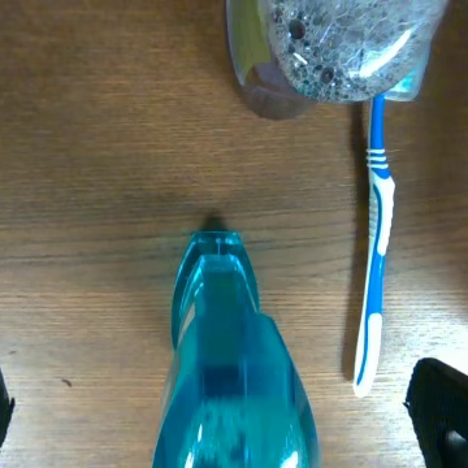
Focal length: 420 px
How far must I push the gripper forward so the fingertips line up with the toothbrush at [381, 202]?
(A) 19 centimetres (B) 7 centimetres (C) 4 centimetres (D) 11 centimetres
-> D
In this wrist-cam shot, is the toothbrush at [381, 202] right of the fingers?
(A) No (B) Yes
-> B
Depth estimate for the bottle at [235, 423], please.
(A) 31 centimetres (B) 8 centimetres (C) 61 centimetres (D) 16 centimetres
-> B
